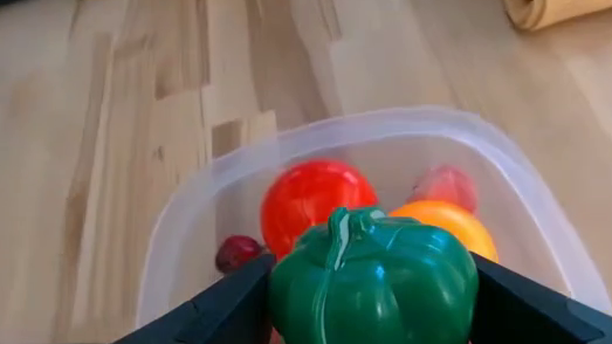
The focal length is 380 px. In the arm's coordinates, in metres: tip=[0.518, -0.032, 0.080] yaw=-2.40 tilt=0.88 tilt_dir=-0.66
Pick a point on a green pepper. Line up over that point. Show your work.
Green pepper: at (371, 302)
Where the gripper would land: (371, 269)
Error right in the picture ≈ 0.003 m
Error up in the picture ≈ -0.016 m
Picture right, in the arm's axes = (cos(yaw), sin(yaw)) = (cos(-2.40), sin(-2.40)) = (-0.737, -0.675)
Picture up, in the arm's axes = (-sin(yaw), cos(yaw)) = (0.675, -0.737)
Move = error right · picture right + error up · picture up = 0.003 · (-0.737, -0.675) + (-0.016) · (0.675, -0.737) = (-0.013, 0.010) m
New position = tip + move = (0.518, -0.032) + (-0.013, 0.010) = (0.505, -0.022) m
Distance to move = √((-0.013)² + 0.010²) = 0.016 m
Lined up before moving (within 0.02 m)? 0.016 < 0.02, so yes
